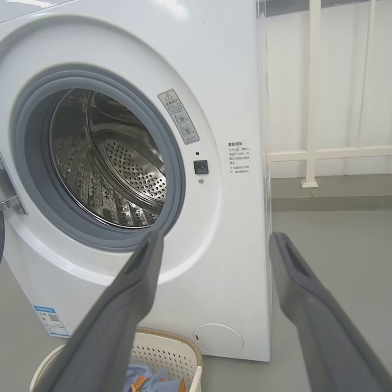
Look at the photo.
Q1. I'm wondering how far the white railing located at column 312, row 92 is from the spot at pixel column 283, row 48. Give it in inches. Answer in JSON.
A1. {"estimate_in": 7.4}

Q2. Does the spot at pixel column 212, row 368 lie beyond 30 inches of the camera? Answer in JSON.
A2. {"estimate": false}

Q3. Which of the white railing located at column 312, row 92 and the spot at pixel column 31, row 276 is at the greater distance from the camera? Answer in JSON.
A3. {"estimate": "white railing located at column 312, row 92"}

Q4. distance from camera to the spot at pixel column 184, row 180, in inches? Answer in JSON.
A4. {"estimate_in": 16.5}

